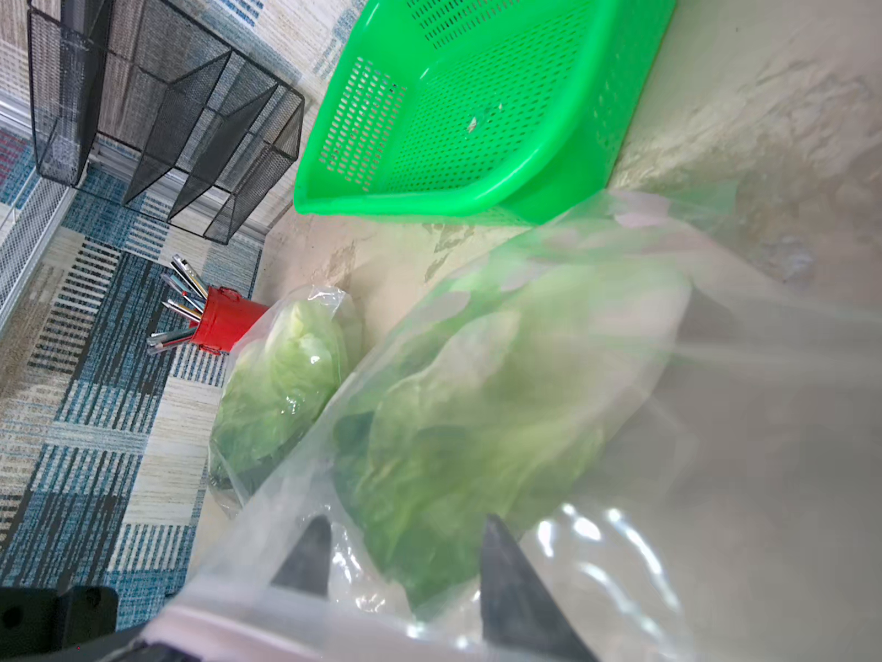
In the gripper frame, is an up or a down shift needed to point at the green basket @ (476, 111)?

Up

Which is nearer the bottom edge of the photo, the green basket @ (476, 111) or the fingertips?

The fingertips

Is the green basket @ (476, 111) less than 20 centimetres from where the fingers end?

Nope

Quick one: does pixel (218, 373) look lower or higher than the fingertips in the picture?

Higher

